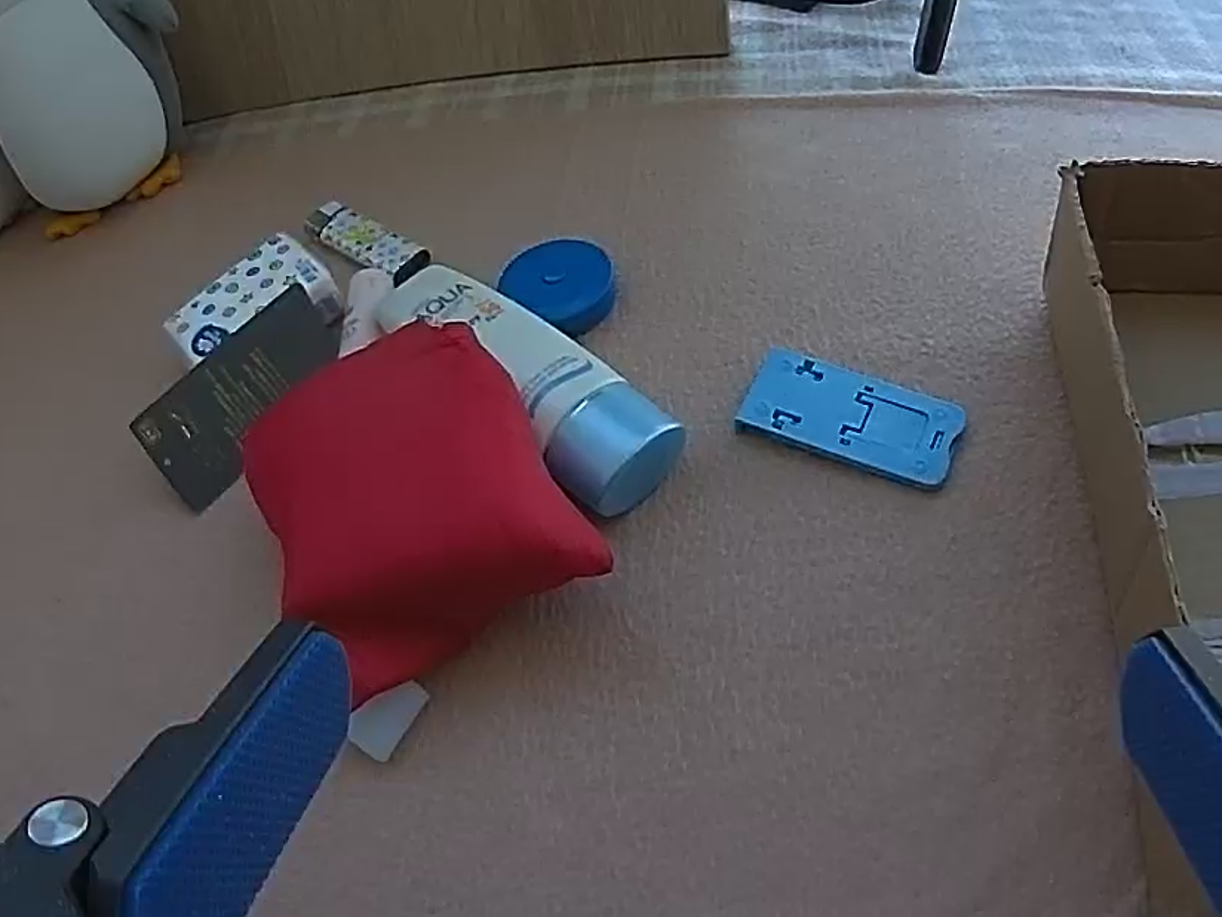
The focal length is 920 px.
[request] Which border of the image, left or right, is farther from the blue phone stand seen at x=849, y=417?
[reply] left
[request] If the image centre were the origin and the x-axis pointed right, would the blue phone stand seen at x=849, y=417's x value be negative or positive?
[reply] positive
